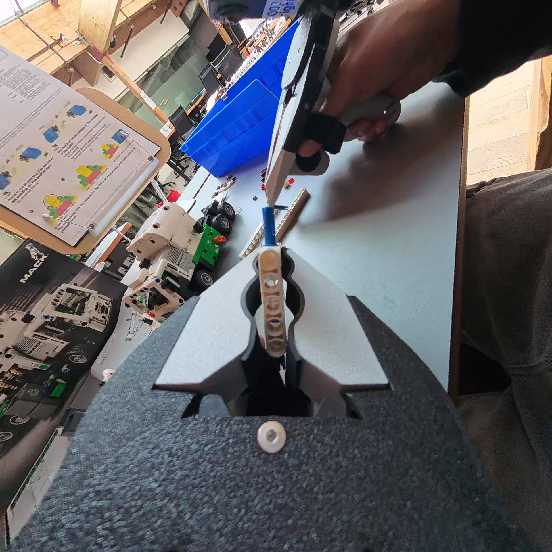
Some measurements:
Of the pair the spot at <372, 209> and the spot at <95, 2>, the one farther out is the spot at <95, 2>.
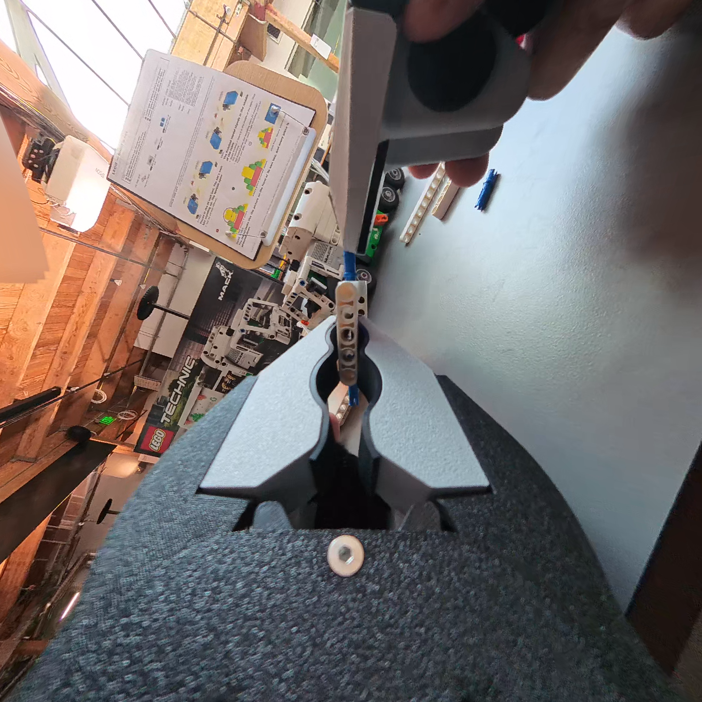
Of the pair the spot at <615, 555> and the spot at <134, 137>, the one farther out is the spot at <134, 137>.
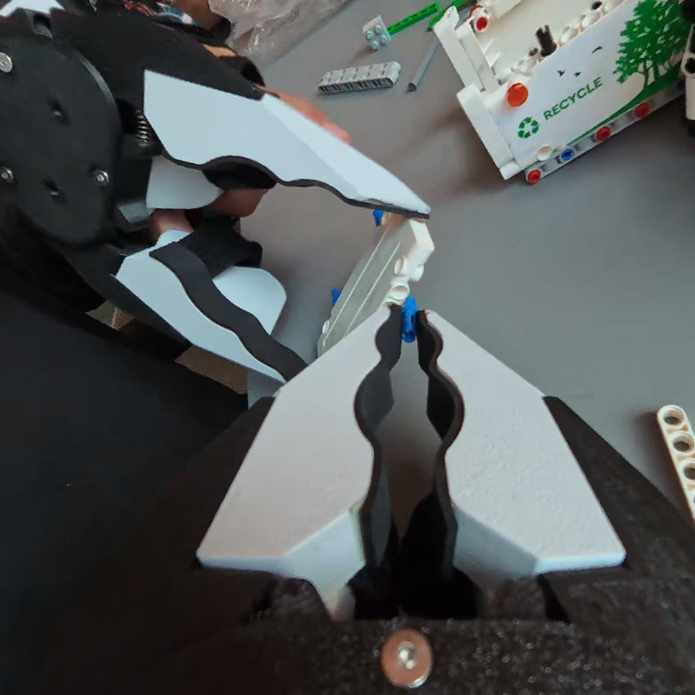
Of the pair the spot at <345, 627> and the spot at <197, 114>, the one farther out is the spot at <197, 114>.
